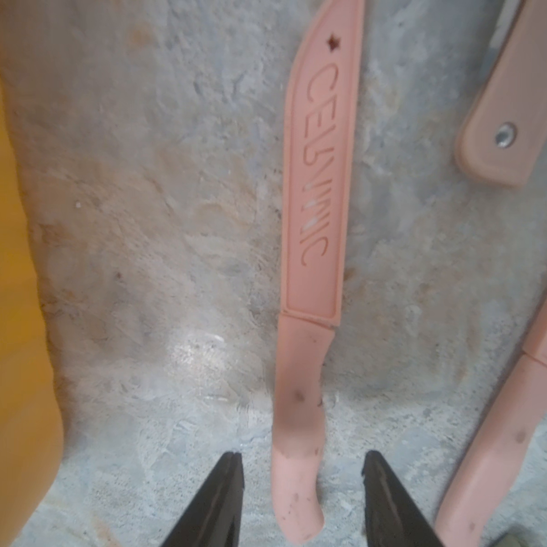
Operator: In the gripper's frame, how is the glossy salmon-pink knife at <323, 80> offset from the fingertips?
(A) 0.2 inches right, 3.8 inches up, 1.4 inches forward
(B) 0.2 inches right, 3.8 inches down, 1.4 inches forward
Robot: (A)
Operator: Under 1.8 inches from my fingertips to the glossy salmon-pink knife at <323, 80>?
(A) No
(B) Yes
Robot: (A)
